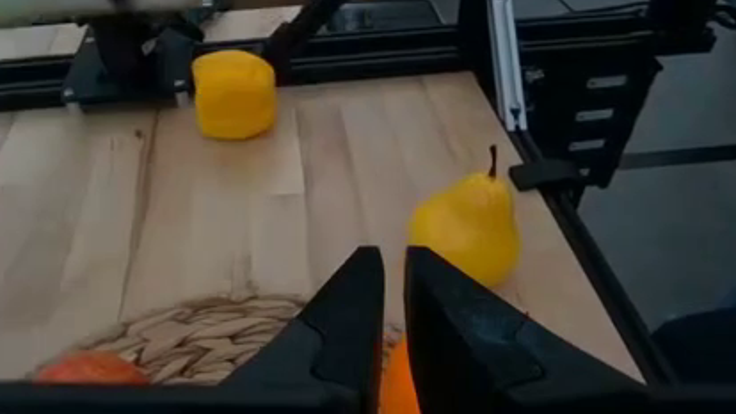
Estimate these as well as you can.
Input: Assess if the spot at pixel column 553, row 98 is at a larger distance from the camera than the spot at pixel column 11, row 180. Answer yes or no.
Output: Yes
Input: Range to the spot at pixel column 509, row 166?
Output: 0.512m
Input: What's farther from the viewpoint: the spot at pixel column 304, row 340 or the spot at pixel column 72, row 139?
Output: The spot at pixel column 72, row 139
